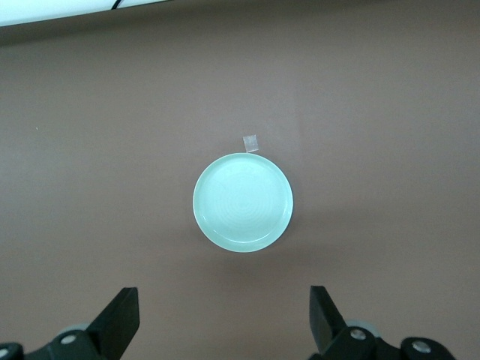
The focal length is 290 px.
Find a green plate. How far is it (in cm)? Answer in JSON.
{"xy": [242, 193], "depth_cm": 54.5}
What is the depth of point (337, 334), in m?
0.111
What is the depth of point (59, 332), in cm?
58.9
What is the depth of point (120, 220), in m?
0.568
